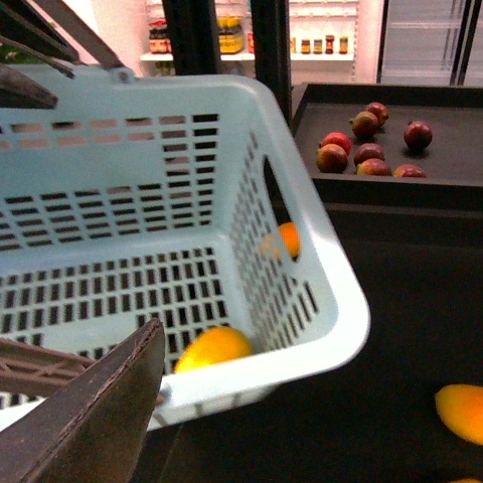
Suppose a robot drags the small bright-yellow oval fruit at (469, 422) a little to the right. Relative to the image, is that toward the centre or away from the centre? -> Away from the centre.
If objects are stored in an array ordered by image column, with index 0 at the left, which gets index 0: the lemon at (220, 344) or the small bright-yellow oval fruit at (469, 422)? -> The lemon.
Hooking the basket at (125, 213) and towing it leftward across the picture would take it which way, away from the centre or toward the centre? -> Away from the centre.
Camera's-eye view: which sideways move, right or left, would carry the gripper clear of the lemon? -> Right.
